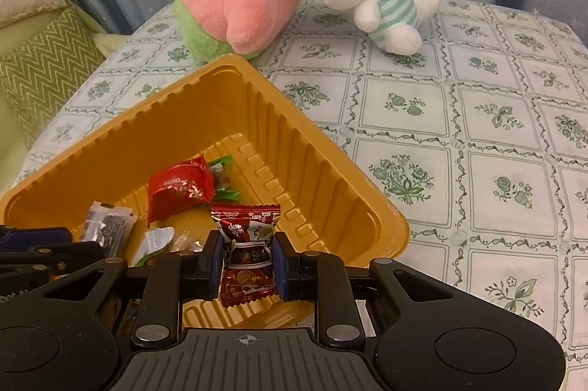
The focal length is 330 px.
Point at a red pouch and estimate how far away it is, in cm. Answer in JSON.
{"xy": [181, 187], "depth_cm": 24.5}
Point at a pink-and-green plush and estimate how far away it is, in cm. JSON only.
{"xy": [234, 1], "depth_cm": 29.2}
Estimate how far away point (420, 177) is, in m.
0.230
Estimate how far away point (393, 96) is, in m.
0.291
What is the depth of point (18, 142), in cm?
102.7
